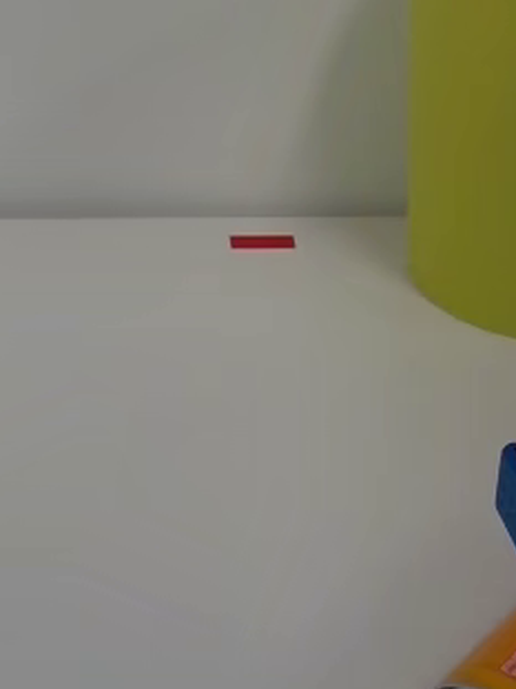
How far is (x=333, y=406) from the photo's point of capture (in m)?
0.47

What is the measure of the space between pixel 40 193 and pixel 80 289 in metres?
0.13

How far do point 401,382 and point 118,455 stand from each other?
164mm

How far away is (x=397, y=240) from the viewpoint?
0.64m

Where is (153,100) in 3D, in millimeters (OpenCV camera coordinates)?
(-76, -178, 616)

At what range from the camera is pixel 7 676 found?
326 millimetres

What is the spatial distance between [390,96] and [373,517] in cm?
33.9

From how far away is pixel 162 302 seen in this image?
22.07 inches

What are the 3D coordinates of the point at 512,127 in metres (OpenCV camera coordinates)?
(0.134, -0.115, 0.458)

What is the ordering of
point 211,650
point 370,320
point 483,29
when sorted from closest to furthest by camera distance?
point 211,650
point 483,29
point 370,320

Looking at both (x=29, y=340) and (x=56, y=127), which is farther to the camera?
(x=56, y=127)

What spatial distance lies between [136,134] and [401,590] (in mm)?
391

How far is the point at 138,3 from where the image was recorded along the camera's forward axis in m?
0.57

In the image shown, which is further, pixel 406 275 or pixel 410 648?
pixel 406 275

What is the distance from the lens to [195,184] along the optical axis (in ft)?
2.16

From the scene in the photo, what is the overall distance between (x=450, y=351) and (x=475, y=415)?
0.06 meters

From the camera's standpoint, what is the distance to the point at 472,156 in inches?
19.04

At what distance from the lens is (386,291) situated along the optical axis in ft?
1.90

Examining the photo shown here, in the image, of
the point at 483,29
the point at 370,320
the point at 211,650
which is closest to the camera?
the point at 211,650

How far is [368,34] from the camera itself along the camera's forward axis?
597mm

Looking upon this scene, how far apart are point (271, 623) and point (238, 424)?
12.4cm

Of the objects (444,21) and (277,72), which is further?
(277,72)

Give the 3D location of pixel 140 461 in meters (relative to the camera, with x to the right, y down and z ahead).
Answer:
(-0.057, 0.056, 0.429)
